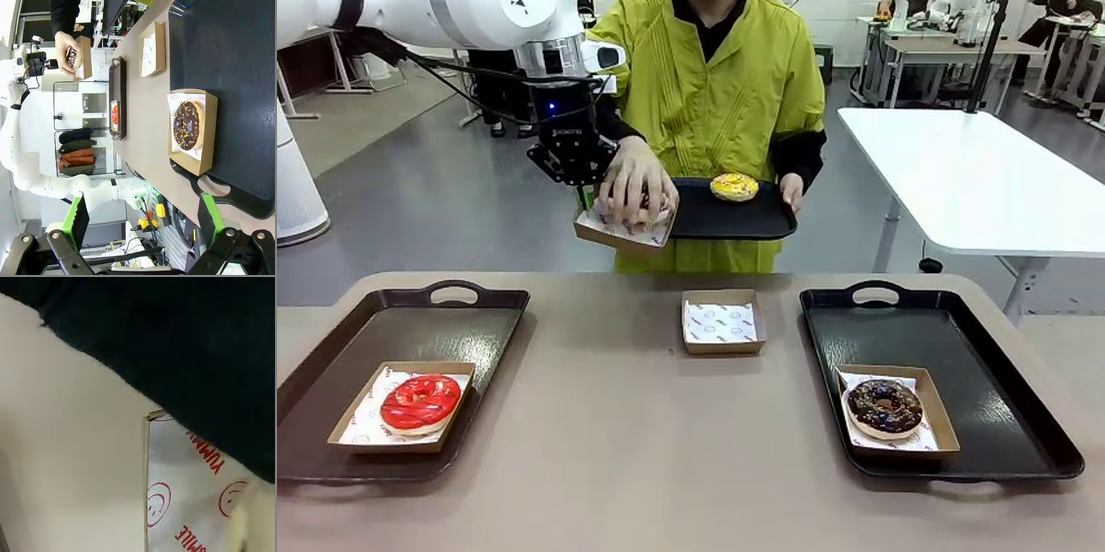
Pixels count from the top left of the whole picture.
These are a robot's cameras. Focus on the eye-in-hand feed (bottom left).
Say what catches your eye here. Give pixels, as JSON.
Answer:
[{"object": "box wall", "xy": [145, 493]}]

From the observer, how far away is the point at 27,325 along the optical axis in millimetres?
346

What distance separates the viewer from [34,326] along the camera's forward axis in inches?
13.66

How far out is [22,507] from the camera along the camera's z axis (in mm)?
373

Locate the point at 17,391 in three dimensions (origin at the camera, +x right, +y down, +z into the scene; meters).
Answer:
(-0.108, -0.022, 0.355)

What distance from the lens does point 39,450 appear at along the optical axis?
1.197ft

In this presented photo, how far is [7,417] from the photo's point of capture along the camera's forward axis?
1.174 ft

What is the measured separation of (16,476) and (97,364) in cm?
12.9

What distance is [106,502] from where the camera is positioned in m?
0.38

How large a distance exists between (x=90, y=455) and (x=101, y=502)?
0.05 meters

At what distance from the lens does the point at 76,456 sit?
36.8cm

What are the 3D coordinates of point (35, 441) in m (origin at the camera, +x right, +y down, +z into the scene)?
(-0.094, 0.024, 0.363)

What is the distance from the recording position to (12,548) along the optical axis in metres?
0.38
